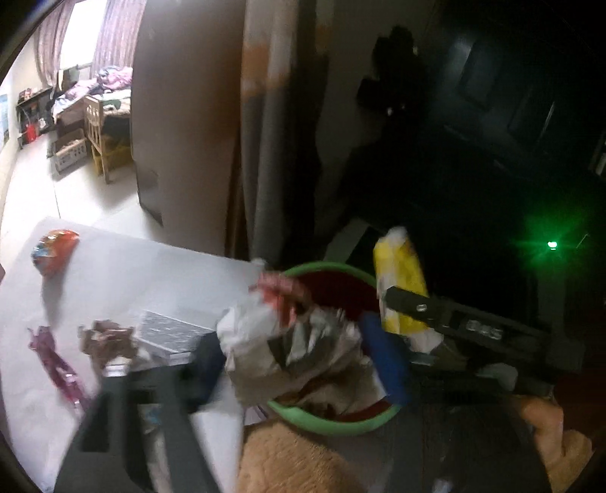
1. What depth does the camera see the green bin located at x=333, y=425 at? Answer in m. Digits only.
0.184
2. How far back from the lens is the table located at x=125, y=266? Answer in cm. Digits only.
28.6
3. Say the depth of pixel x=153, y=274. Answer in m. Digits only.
0.293
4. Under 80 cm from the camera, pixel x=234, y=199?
Yes
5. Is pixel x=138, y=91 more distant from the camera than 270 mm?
Yes
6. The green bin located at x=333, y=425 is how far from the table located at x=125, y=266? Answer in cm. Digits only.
35.6
